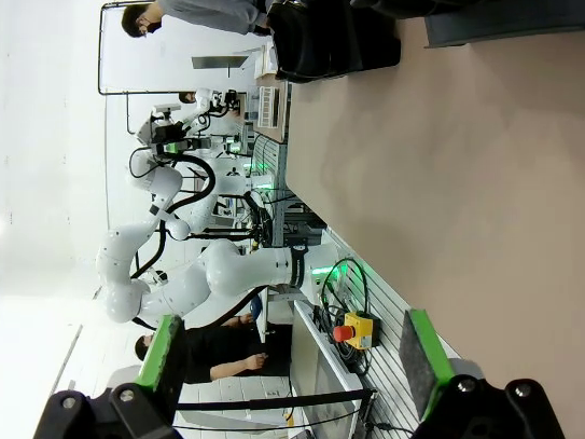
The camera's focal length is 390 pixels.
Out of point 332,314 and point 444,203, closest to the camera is point 444,203.
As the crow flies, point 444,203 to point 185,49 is 395.7 centimetres.
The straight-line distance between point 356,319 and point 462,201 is 55.5 centimetres.
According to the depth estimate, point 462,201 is 41.8 centimetres from the camera.
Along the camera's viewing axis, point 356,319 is 90.6 centimetres out.
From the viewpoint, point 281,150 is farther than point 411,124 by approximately 156.5 centimetres.
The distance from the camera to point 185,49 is 374.0 centimetres.
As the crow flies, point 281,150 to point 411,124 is 159.9 centimetres.
